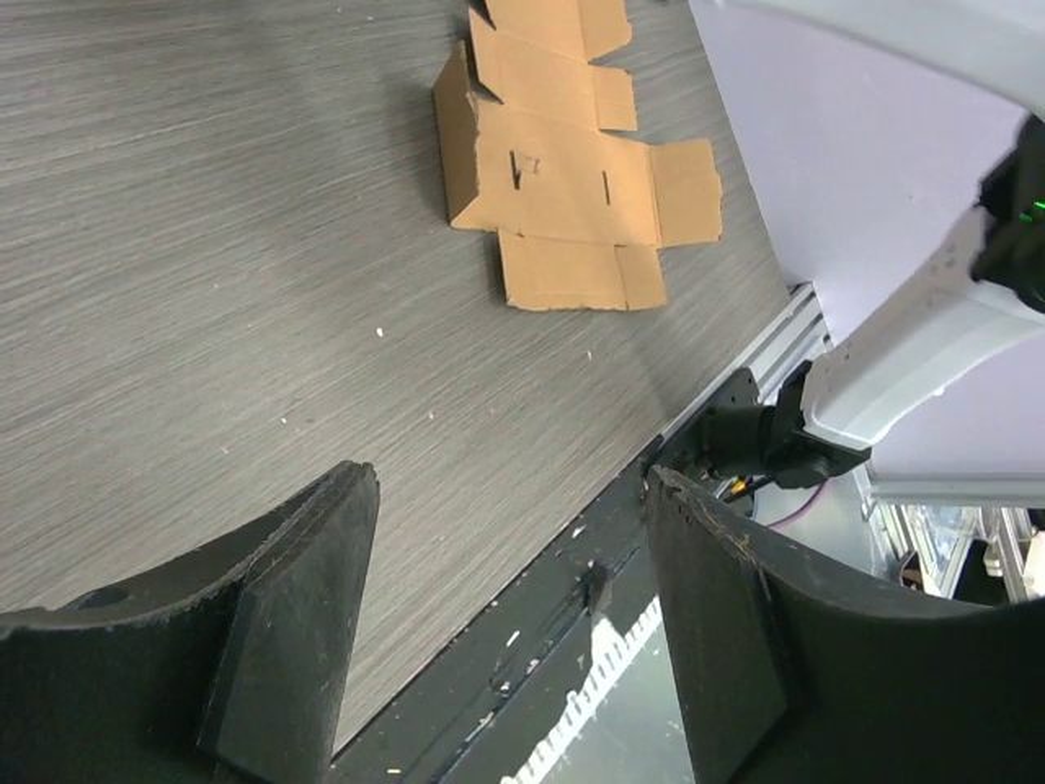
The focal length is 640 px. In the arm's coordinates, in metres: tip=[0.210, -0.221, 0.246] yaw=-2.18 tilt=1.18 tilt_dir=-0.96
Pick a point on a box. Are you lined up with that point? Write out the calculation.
Box: pixel (582, 203)
Going straight down, the gripper lands at: (219, 493)
Offset right in the picture ≈ 0.259 m
Offset up in the picture ≈ 0.238 m
Picture right, in the arm's axes = (cos(yaw), sin(yaw)) = (cos(-2.18), sin(-2.18)) = (-0.572, -0.820)
Picture up, in the arm's axes = (-sin(yaw), cos(yaw)) = (0.820, -0.572)
Move = offset right * picture right + offset up * picture up = 0.259 * (-0.572, -0.820) + 0.238 * (0.820, -0.572) = (0.047, -0.349) m
Target = tip + move = (0.210, -0.221) + (0.047, -0.349) = (0.257, -0.570) m
Distance to move = sqrt(0.047^2 + (-0.349)^2) = 0.352 m
Lined up (within 0.02 m)? 0.352 >= 0.02, so no
